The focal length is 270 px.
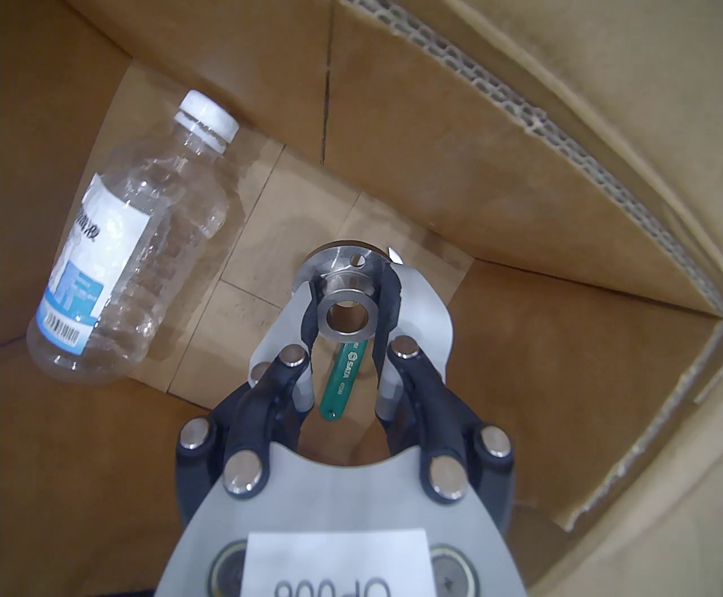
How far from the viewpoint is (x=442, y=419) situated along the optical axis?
68mm

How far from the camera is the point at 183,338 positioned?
0.214 m

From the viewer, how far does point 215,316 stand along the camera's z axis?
0.212m

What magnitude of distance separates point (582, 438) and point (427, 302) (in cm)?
8.0

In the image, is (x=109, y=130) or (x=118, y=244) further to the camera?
(x=109, y=130)

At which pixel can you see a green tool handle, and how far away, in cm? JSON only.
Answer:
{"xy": [342, 377], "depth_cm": 22.2}

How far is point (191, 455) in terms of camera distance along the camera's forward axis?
0.211 ft

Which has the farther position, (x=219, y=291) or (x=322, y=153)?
(x=219, y=291)

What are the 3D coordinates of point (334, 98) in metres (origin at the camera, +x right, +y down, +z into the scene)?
(-0.006, -0.065, 0.088)

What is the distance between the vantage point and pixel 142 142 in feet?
0.453

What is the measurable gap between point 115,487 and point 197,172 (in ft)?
0.612

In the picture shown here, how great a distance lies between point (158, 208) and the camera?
14.1 cm

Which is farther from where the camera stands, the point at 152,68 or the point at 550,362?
the point at 152,68

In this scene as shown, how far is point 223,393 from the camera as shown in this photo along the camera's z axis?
22.8cm

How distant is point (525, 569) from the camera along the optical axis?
0.094 meters

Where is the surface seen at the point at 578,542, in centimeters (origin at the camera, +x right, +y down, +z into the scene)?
(8.2, 9.0, 8.7)

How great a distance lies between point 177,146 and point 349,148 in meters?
0.098

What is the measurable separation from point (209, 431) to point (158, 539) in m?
0.135
